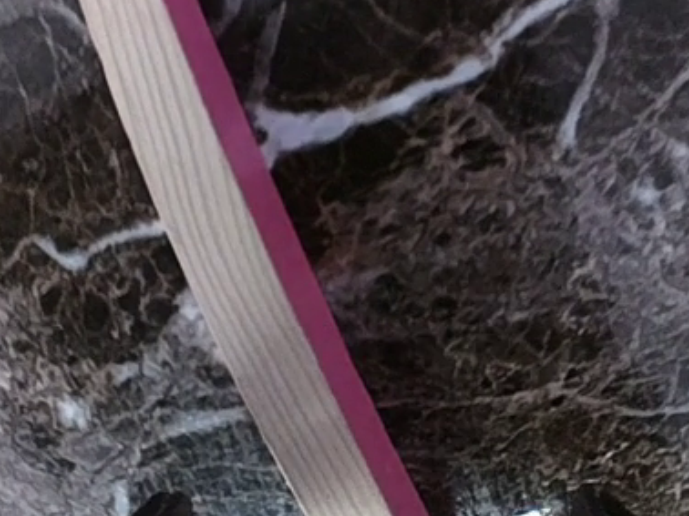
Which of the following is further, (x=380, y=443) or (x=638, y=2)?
(x=380, y=443)

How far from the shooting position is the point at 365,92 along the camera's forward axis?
0.11 meters

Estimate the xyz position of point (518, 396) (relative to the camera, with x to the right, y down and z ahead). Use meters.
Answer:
(0.033, 0.027, 0.113)

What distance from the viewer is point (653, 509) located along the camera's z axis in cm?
11.2

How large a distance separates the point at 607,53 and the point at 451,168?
0.04 m

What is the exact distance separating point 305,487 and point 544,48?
0.315ft

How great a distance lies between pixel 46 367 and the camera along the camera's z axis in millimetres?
131

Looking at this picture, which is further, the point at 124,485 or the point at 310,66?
the point at 124,485

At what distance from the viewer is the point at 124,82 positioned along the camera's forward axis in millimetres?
115

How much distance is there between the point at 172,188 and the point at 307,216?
0.088ft

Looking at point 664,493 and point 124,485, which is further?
point 124,485

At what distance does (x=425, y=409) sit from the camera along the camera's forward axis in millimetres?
117

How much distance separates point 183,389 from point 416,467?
0.05m

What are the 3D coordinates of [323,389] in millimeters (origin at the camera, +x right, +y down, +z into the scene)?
(-4, 25, 115)

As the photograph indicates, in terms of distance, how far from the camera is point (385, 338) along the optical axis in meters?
0.12

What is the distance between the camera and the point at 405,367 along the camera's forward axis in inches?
4.58

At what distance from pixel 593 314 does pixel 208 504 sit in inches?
3.53

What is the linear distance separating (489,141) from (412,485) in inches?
2.71

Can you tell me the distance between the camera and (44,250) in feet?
0.41

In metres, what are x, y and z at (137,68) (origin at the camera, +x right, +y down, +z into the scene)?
(-0.041, -0.036, 0.113)

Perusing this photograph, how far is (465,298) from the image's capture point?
112 millimetres
